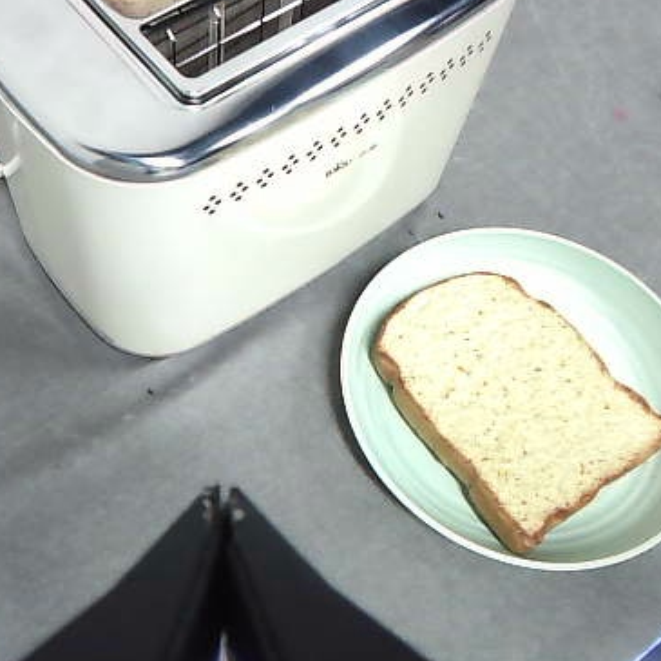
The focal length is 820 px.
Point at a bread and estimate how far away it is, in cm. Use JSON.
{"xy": [500, 384], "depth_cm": 45.8}
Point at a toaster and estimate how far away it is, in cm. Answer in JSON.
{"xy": [214, 147], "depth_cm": 31.4}
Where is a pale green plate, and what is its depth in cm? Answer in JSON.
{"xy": [649, 352], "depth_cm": 47.6}
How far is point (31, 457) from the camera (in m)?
0.444
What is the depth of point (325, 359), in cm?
47.5
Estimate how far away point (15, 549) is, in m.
0.421
